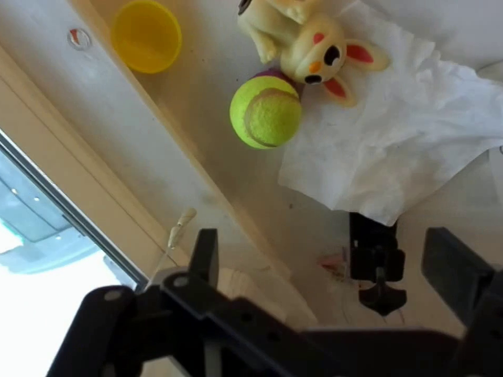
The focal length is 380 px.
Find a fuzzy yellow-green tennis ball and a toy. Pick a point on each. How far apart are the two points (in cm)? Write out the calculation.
Fuzzy yellow-green tennis ball: at (265, 108), depth ~ 31.2 cm
Toy: at (293, 33), depth ~ 30.4 cm
Gap in the image plane ~ 6.1 cm
Depth gap = 31.2 - 30.4 = 0.8 cm
Distance = sqrt(gap in the image plane**2 + depth gap**2) = sqrt(6.1**2 + 0.8**2) = 6.2 cm
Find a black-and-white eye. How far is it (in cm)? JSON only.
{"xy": [333, 54], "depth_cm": 31.3}
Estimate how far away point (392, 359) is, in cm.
8.7
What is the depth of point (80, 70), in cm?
32.7
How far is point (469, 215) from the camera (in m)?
0.42
